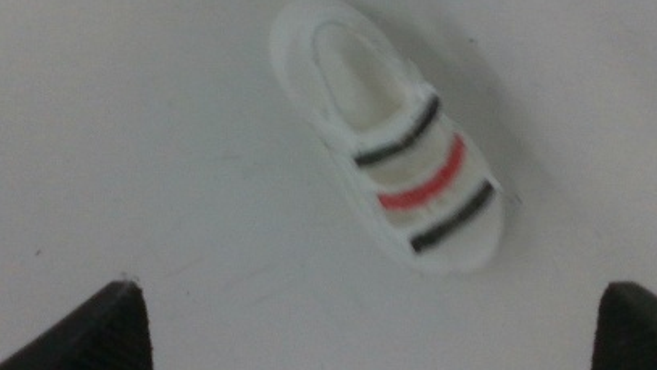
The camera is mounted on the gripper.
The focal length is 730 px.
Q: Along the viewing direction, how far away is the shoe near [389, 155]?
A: 28.0 cm.
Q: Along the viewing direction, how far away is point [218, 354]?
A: 32.8 cm.
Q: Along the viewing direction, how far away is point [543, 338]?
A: 33.8 cm.
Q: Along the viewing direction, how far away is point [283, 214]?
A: 32.3 cm.
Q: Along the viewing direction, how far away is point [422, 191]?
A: 28.7 cm.
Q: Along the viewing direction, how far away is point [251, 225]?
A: 32.2 cm.
